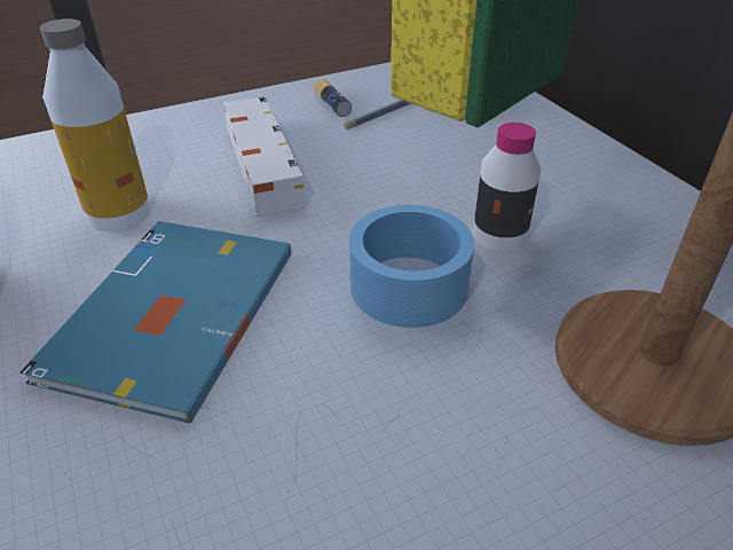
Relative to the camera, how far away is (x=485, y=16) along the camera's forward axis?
19.3cm

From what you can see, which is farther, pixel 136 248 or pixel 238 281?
pixel 136 248

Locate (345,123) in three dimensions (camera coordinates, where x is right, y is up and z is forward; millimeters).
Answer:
(-24, 175, 726)

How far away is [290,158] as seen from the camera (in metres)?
0.61

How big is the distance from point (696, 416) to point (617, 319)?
9.2 centimetres

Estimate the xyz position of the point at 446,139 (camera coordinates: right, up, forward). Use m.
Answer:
(0.090, 0.154, 0.712)

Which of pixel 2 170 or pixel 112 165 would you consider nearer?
pixel 112 165

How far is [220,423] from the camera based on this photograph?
1.363ft

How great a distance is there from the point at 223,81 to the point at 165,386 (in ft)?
6.87

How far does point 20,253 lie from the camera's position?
555 millimetres

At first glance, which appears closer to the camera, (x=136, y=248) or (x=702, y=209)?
(x=702, y=209)

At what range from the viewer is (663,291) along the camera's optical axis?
1.337 ft

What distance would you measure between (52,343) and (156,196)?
0.21 m

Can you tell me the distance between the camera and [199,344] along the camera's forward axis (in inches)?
17.85

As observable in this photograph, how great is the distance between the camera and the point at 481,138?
0.71 meters

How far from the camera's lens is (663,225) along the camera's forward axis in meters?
0.58

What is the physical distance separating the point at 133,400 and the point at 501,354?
25.9cm
